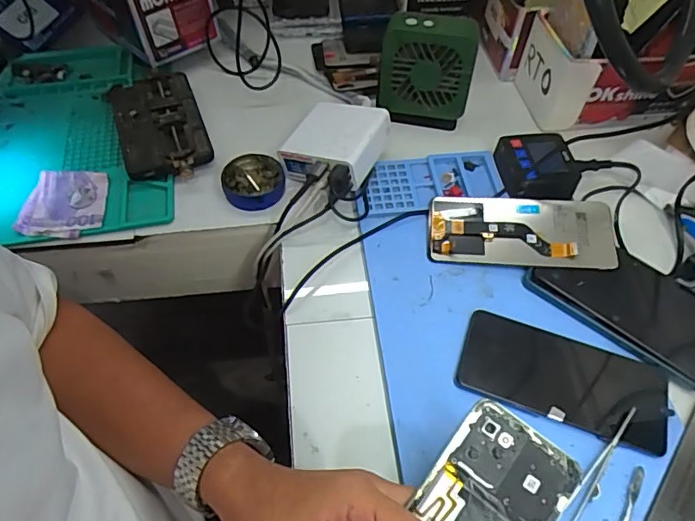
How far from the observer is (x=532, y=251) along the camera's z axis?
0.456 metres

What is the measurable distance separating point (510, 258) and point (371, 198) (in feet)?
0.459

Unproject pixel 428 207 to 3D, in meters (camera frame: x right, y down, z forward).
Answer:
(0.078, -0.051, 0.494)

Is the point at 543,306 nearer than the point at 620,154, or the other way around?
the point at 543,306

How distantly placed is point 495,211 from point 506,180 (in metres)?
0.034

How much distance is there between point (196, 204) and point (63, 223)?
4.86 inches

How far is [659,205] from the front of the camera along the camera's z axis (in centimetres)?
51.3

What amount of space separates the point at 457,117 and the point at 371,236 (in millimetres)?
178

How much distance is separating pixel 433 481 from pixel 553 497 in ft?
0.237

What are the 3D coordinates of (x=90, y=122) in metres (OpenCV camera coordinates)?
(-0.283, -0.152, 0.565)

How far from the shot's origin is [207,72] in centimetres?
62.1

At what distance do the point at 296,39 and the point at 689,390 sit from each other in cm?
57.7

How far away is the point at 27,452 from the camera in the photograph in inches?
10.28

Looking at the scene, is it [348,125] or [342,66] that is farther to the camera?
[342,66]

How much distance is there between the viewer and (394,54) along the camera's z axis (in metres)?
0.511

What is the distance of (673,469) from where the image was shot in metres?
0.367

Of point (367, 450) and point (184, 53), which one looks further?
point (184, 53)

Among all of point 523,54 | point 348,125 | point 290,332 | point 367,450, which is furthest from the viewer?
point 523,54

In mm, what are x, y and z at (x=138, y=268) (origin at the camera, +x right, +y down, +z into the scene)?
(-213, 8, 524)

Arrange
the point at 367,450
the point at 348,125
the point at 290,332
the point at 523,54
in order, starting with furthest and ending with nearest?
1. the point at 523,54
2. the point at 348,125
3. the point at 290,332
4. the point at 367,450

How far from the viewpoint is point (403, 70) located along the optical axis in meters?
0.523

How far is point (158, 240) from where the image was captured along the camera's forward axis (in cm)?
49.2

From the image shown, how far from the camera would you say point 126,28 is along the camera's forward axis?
589 millimetres
